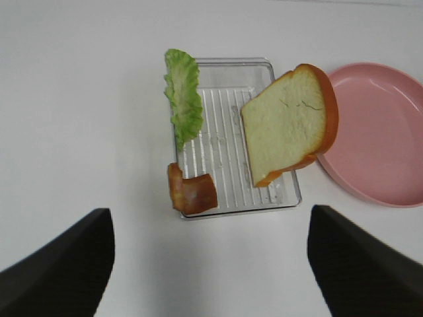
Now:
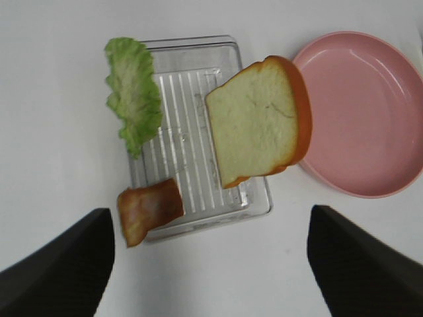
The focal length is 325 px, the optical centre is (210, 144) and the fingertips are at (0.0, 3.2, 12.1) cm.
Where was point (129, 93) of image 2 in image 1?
[178, 96]
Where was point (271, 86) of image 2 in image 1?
[301, 87]
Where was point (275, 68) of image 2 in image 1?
[305, 72]
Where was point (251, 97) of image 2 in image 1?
[283, 100]
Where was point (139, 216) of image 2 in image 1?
[181, 190]
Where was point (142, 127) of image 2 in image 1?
[185, 127]
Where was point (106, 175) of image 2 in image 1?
[151, 165]
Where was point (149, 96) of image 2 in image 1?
[193, 104]
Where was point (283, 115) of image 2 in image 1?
[312, 109]
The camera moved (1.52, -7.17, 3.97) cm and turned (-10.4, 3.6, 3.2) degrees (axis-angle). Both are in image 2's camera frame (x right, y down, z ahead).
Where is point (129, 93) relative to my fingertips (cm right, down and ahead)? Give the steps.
In image 1: (178, 96)
Lens distortion: small
With the camera's turn undone = (178, 96) rotated by (10.4, -3.6, -3.2) degrees = (151, 35)
Shift in y = 35 - 93 = -58 px
Pixels from centre = 35 - 144 = -109 px
Depth = (focal length × move down - pixels from centre × move ahead) / shift = (325 × (-7.17) - (-109) × 3.97) / (-58) = (-2330.25 - (-432.73)) / (-58) = -1897.52 / (-58) = 32.7 cm
Right of the camera = (x - centre x) × depth / focal length = (129 - 210) × 32.7 / 325 = -8.1 cm
Down from the camera = (y - centre y) × depth / focal length = (93 - 144) × 32.7 / 325 = -5.1 cm
From the fingertips = (right, down, depth) - fingertips = (-8.1, -5.1, 32.7) - (0.0, 3.2, 12.1) = (-8.1, -8.3, 20.6) cm
Between the fingers? no
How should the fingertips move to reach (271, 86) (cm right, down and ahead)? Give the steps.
In image 1: (301, 87)
Lens distortion: small
With the camera's turn undone = (301, 87) rotated by (10.4, -3.6, -3.2) degrees = (278, 20)
Shift in y = 20 - 86 = -66 px
Pixels from centre = 20 - 144 = -124 px
Depth = (focal length × move down - pixels from centre × move ahead) / shift = (325 × (-7.17) - (-124) × 3.97) / (-66) = (-2330.25 - (-492.28)) / (-66) = -1837.97 / (-66) = 27.8 cm
Right of the camera = (x - centre x) × depth / focal length = (271 - 210) × 27.8 / 325 = 5.2 cm
Down from the camera = (y - centre y) × depth / focal length = (86 - 144) × 27.8 / 325 = -5.0 cm
From the fingertips = (right, down, depth) - fingertips = (5.2, -5.0, 27.8) - (0.0, 3.2, 12.1) = (5.2, -8.2, 15.7) cm
Between the fingers? no
